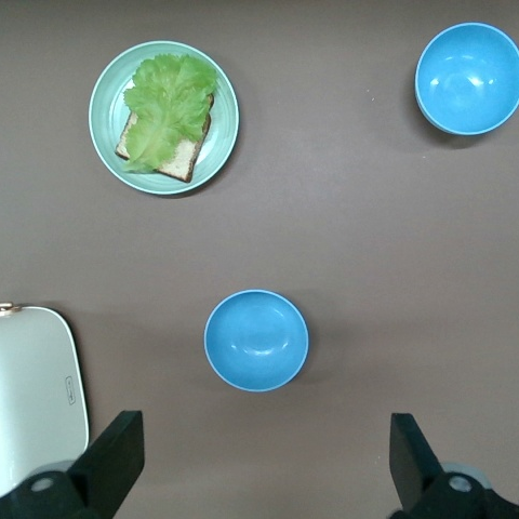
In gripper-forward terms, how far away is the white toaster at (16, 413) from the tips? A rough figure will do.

Around 284 mm forward.

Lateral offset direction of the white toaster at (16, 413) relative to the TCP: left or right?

Easy: left.

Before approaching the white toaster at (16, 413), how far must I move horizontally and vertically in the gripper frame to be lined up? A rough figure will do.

It's 298 mm left and 129 mm down.

